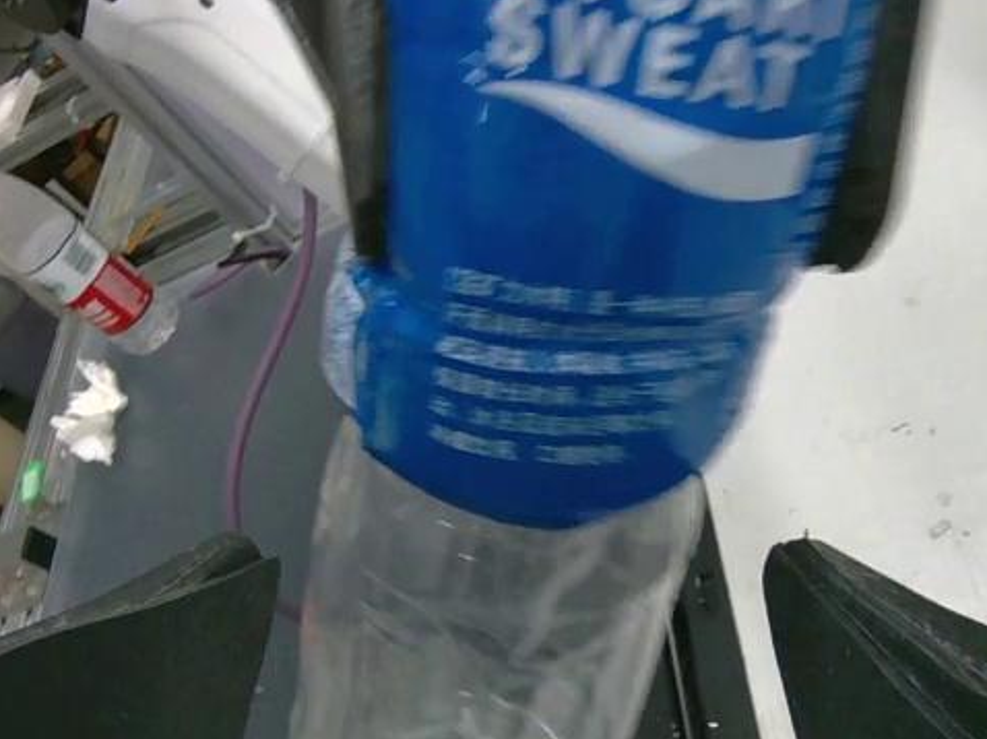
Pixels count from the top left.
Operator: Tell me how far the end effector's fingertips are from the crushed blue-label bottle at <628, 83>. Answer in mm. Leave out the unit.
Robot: 84
